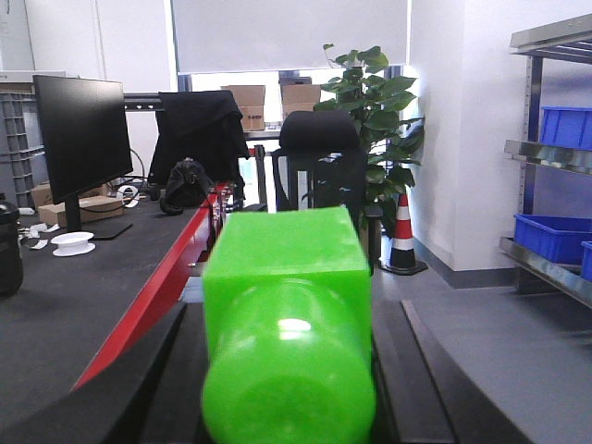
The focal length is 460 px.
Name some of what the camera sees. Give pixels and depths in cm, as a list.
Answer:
- monitor (82,139): 135.3 cm
- green block (283,260): 9.2 cm

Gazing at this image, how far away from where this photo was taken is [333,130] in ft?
7.291

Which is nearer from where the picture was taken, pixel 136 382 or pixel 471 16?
pixel 136 382

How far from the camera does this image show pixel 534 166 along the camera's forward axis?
2406mm

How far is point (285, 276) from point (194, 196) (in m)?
1.678

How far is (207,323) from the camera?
3.49 inches

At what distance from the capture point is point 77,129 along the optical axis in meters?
1.330

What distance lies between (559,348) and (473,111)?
1205 mm

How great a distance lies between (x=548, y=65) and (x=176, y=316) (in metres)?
2.758

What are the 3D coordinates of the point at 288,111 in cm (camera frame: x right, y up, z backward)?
(3.4, 57.4, -292.8)

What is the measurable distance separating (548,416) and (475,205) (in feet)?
3.863

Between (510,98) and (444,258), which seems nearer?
(510,98)

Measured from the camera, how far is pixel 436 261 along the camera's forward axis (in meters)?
2.844

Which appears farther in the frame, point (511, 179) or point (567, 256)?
point (511, 179)

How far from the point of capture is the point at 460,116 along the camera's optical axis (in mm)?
2446

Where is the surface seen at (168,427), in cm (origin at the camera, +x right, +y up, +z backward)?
(-1.9, -3.8, -7.9)

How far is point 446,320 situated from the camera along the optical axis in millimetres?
2301

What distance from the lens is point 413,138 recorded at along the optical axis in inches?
115.77
